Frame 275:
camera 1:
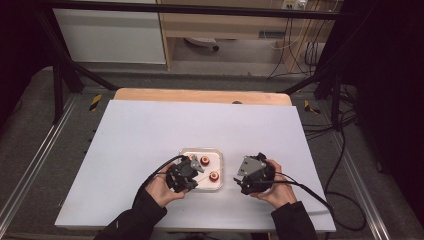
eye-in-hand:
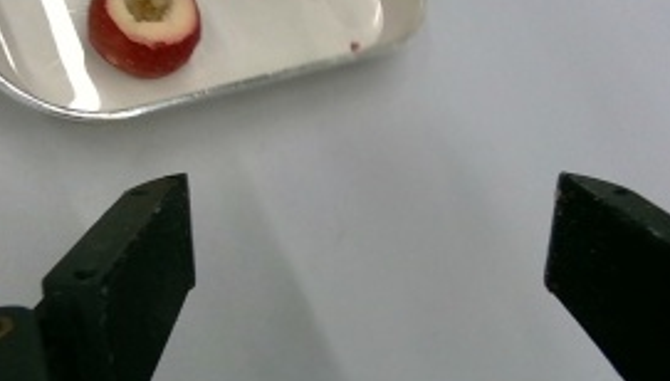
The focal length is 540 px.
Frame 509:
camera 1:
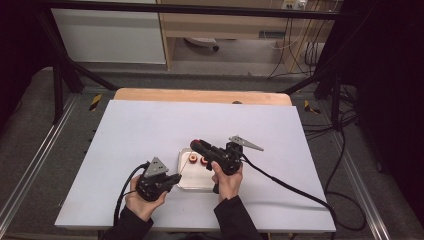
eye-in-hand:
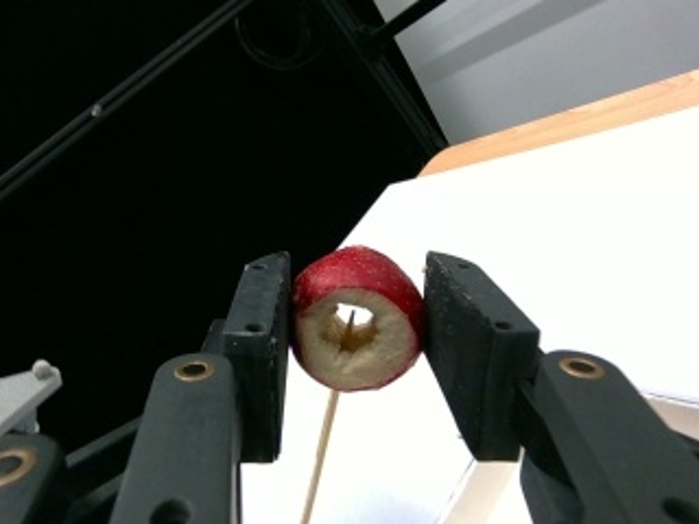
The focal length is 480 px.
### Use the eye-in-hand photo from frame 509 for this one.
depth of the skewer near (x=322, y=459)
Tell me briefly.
Around 30.6cm.

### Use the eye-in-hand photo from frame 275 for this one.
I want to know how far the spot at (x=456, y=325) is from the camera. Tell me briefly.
It's about 18.3cm away.

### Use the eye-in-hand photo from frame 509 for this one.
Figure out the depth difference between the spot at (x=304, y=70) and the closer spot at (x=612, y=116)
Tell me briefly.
My estimate is 96.8cm.

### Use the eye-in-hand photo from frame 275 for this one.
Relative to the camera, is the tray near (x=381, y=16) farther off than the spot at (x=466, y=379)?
yes

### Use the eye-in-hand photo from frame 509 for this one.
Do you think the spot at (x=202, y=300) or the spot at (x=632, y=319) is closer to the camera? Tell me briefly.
The spot at (x=632, y=319), I think.

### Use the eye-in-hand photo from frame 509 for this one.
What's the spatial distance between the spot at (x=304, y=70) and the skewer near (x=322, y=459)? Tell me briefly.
Looks like 129.7cm.

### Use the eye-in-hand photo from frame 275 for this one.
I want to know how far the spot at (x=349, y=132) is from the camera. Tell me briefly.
Roughly 18.8cm from the viewpoint.

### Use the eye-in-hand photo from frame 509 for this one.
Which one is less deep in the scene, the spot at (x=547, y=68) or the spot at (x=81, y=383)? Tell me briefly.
The spot at (x=81, y=383) is closer.

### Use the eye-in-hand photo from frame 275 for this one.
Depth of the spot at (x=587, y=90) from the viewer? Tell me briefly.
Estimated at 25.8cm.

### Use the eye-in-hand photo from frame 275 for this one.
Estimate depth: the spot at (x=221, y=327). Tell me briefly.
Approximately 14.8cm.

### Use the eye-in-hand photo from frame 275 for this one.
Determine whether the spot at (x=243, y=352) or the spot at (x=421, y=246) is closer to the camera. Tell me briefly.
The spot at (x=243, y=352) is closer.

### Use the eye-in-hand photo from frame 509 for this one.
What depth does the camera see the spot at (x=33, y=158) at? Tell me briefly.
Estimated at 99.4cm.

